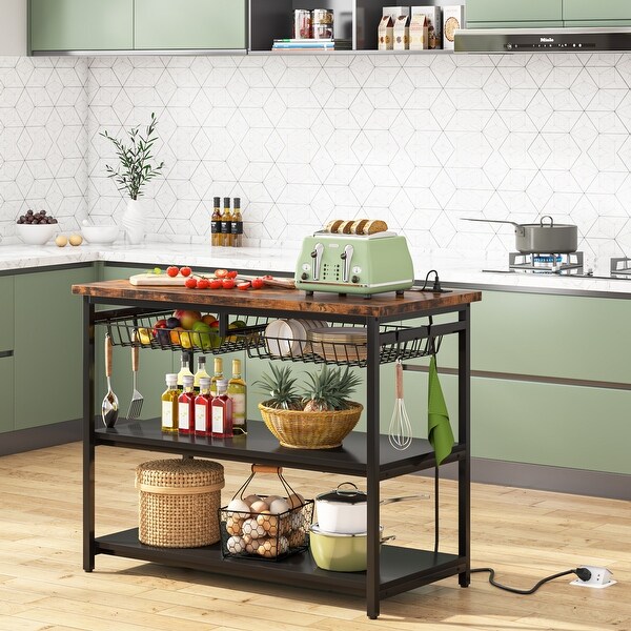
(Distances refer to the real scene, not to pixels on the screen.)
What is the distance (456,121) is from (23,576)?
11.7 ft

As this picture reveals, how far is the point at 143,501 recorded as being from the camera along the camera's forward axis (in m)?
6.61

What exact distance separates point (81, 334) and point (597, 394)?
2.77 metres

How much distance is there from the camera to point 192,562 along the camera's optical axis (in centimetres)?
639

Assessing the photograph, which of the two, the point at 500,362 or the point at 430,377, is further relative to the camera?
the point at 500,362

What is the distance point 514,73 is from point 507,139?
0.30 metres

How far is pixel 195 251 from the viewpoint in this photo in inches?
378

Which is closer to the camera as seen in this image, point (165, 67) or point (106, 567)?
point (106, 567)

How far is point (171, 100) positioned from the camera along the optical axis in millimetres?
10345

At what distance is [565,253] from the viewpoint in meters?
8.50

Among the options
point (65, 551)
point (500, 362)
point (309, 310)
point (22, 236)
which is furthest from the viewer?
point (22, 236)

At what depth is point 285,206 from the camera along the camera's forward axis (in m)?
9.98

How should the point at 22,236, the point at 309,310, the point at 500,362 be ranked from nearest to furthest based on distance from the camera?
the point at 309,310 < the point at 500,362 < the point at 22,236

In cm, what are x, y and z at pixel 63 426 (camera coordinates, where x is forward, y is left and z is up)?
(972, 121, -53)

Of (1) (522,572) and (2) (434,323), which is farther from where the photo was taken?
(2) (434,323)

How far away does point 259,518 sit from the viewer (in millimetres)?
6270

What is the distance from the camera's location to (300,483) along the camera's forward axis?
8466 mm

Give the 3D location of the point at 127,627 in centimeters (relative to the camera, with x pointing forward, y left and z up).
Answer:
(585, 54, -90)

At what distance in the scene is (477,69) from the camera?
911 cm

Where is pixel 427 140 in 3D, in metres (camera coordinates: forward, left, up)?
(9.36, -0.52, 0.81)

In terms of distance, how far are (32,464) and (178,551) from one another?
2.70 m

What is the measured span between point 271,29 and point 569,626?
440 centimetres

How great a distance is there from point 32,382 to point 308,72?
6.56 feet
